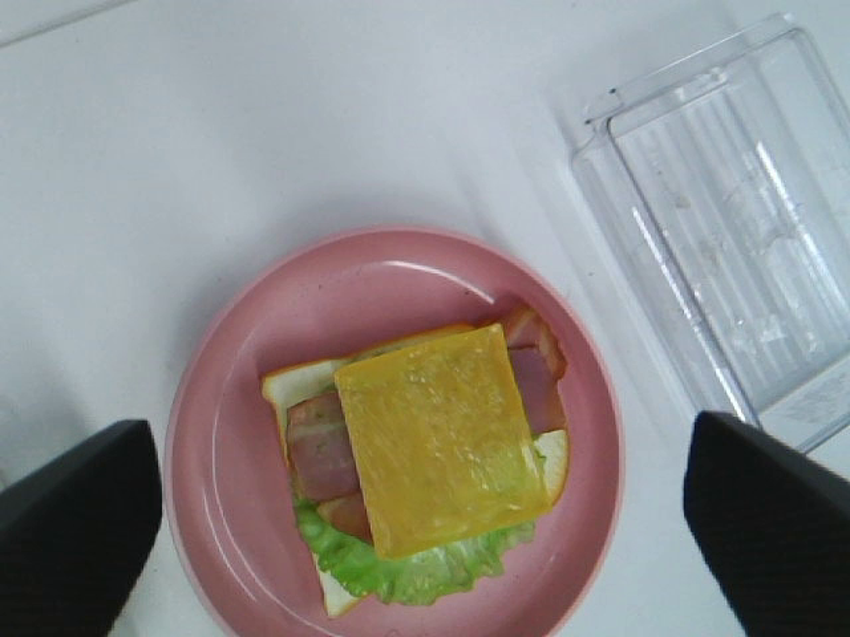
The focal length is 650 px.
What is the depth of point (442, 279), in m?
0.331
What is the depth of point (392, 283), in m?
0.326
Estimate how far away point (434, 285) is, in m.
0.331
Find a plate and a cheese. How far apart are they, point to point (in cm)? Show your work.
Plate: pixel (361, 288), depth ≈ 32.2 cm
Cheese: pixel (449, 467), depth ≈ 29.6 cm
Gap in the image plane ≈ 9.1 cm
Depth gap = 32.2 - 29.6 = 2.6 cm
Distance = √(gap in the image plane² + depth gap²) = √(9.1² + 2.6²) = 9.5 cm
